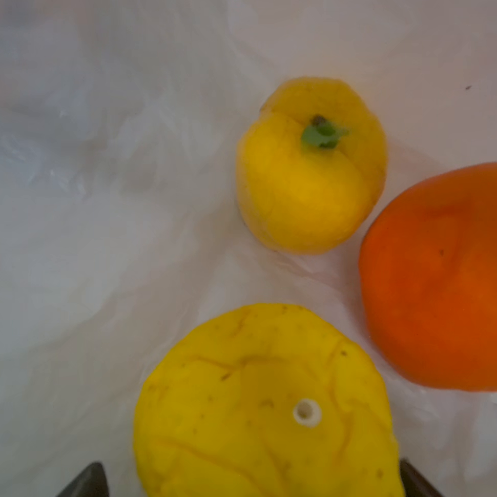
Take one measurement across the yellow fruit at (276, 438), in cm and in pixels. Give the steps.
Real size ≈ 6.0 cm
Edge pixels: (132, 438), (395, 438)
Size in the image = 395 - 132 = 263 px
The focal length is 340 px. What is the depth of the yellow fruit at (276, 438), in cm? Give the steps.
Distance = focal length × real size / size in the image = 340 × 6.0 / 263 = 7.8 cm
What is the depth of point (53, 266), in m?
0.151
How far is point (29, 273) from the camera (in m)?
0.149
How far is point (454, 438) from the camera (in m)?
0.134
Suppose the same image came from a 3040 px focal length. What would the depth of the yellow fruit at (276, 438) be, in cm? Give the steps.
Distance = focal length × real size / size in the image = 3040 × 6.0 / 263 = 69.4 cm
